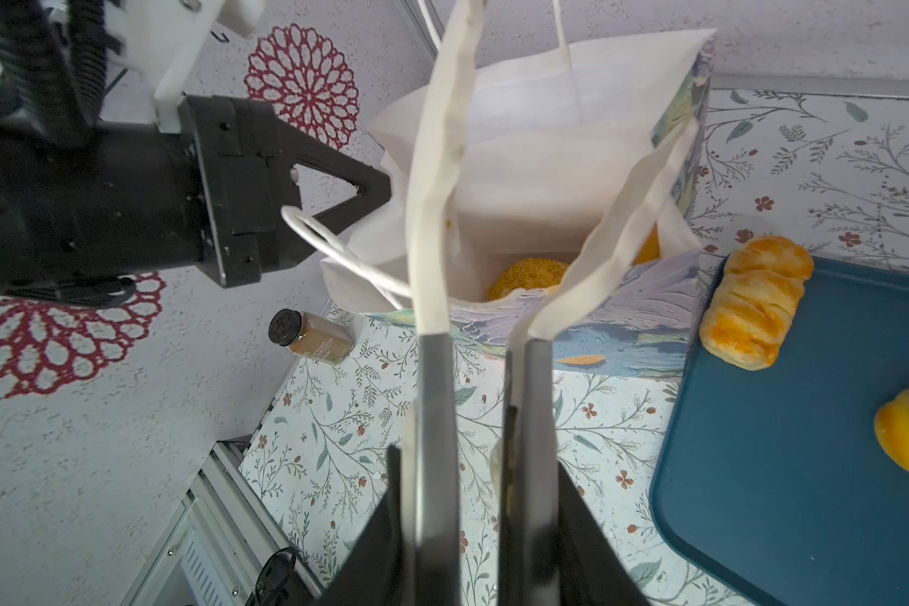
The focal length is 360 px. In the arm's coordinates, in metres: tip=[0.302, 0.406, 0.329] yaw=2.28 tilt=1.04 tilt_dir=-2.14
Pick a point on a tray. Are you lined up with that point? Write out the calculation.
Tray: pixel (783, 501)
Going straight down, the gripper lands at: (624, 485)
Gap right in the image ~ 0.116 m
Gap up in the image ~ -0.012 m
Image right, in the arm's axes = (cos(yaw), sin(yaw)) = (cos(2.28), sin(2.28)) = (-0.651, 0.759)
Image up, in the arm's axes = (-sin(yaw), cos(yaw)) = (-0.759, -0.651)
Move = gap right * image right + gap up * image up = 0.116 * (-0.651, 0.759) + (-0.012) * (-0.759, -0.651) = (-0.066, 0.096) m
Goal = tip + move = (0.302, 0.406) + (-0.066, 0.096) = (0.236, 0.502) m
Length of the move = sqrt((-0.066)**2 + 0.096**2) = 0.116 m
Lined up (within 0.02 m)? 0.116 >= 0.02, so no
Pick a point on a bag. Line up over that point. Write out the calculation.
Bag: pixel (564, 122)
Going straight down, the gripper lands at: (624, 485)
Gap right in the image ~ 0.025 m (as if seen from straight overhead; perspective puts the point's pixel left of the landing spot)
Gap up in the image ~ 0.192 m
Image right, in the arm's axes = (cos(yaw), sin(yaw)) = (cos(2.28), sin(2.28)) = (-0.651, 0.759)
Image up, in the arm's axes = (-sin(yaw), cos(yaw)) = (-0.759, -0.651)
Move = gap right * image right + gap up * image up = 0.025 * (-0.651, 0.759) + 0.192 * (-0.759, -0.651) = (-0.162, -0.106) m
Goal = tip + move = (0.302, 0.406) + (-0.162, -0.106) = (0.140, 0.300) m
Length of the move = sqrt((-0.162)**2 + (-0.106)**2) = 0.194 m
Lined up before moving (within 0.02 m)? 0.194 >= 0.02, so no
